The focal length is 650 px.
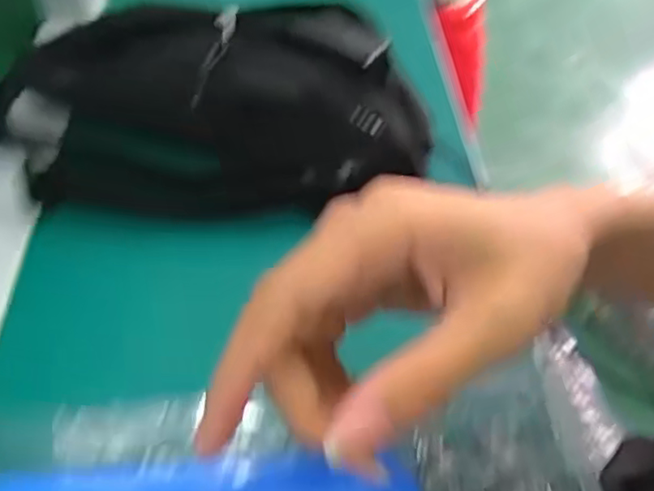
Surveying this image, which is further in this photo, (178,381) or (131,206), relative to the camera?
(178,381)

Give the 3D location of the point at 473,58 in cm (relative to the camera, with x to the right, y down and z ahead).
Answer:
(26.9, -34.2, 119.4)

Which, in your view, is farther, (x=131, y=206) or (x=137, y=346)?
(x=137, y=346)

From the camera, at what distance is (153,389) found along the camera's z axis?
50.9 centimetres

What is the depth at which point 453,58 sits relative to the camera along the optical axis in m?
1.117

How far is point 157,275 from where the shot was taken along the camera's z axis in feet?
1.459

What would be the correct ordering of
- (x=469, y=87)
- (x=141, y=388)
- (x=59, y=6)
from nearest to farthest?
(x=141, y=388) → (x=59, y=6) → (x=469, y=87)

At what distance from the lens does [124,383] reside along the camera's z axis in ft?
1.645

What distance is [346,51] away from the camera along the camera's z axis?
43.3cm

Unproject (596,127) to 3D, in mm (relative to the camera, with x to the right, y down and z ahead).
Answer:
(862, -378, 2063)

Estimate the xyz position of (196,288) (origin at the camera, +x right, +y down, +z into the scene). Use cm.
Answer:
(-9.0, 3.0, 45.4)

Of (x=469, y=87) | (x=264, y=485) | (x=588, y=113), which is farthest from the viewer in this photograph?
(x=588, y=113)

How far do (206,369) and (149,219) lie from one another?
0.140 m

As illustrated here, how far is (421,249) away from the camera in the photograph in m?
0.196

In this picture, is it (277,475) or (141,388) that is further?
(141,388)

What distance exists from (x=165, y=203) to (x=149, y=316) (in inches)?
3.58

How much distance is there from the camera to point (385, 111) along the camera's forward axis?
433 millimetres

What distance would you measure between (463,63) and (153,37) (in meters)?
0.839

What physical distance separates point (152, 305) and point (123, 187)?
0.088m

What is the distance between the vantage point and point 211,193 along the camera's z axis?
1.373ft

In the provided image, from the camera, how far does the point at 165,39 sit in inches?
17.18

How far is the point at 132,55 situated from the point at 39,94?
0.217 ft

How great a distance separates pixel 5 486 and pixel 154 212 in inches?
8.83
